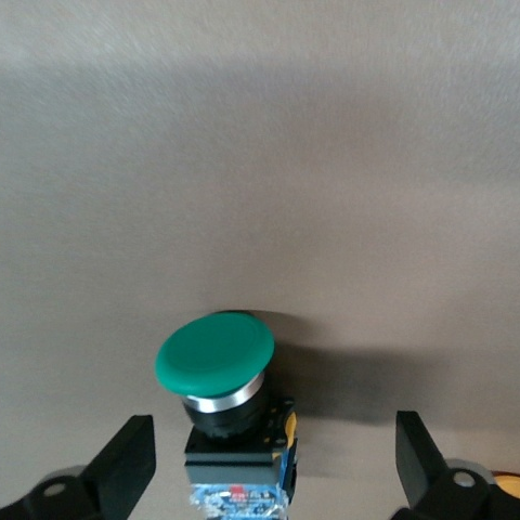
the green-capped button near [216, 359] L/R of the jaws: left
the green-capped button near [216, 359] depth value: 13 centimeters
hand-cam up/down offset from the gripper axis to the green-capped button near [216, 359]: 3 centimeters up
